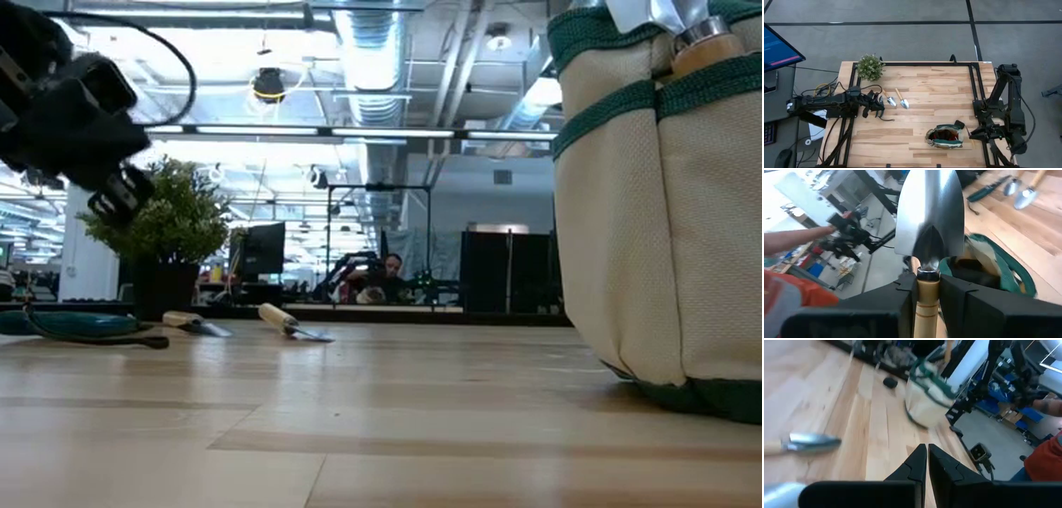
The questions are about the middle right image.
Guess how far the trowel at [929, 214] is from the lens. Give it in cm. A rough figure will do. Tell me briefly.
In camera coordinates, the trowel at [929, 214] has a depth of 10 centimetres.

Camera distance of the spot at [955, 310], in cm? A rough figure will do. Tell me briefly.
The distance between the lens and the spot at [955, 310] is 7 centimetres.

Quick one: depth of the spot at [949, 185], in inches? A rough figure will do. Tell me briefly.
The distance from the camera to the spot at [949, 185] is 4 inches.

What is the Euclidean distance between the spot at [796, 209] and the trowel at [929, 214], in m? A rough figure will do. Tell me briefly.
Taking depth into account, the spot at [796, 209] and the trowel at [929, 214] are 4.75 metres apart.

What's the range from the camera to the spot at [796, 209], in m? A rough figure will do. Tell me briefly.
In this image, the depth of the spot at [796, 209] is roughly 3.71 metres.

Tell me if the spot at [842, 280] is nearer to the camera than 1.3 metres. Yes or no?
no

